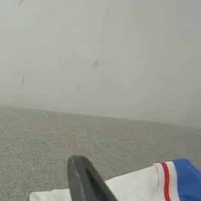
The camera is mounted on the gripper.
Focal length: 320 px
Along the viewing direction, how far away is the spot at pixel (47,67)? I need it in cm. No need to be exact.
57 centimeters from the camera.
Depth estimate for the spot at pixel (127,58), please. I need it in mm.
Close to 619 millimeters.
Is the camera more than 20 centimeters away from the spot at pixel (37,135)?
yes
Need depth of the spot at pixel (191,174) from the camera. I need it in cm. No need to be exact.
About 32 centimeters from the camera.
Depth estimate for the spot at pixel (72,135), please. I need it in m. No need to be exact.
Somewhere near 0.39 meters.
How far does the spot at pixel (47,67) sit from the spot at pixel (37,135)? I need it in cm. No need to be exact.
23 centimeters
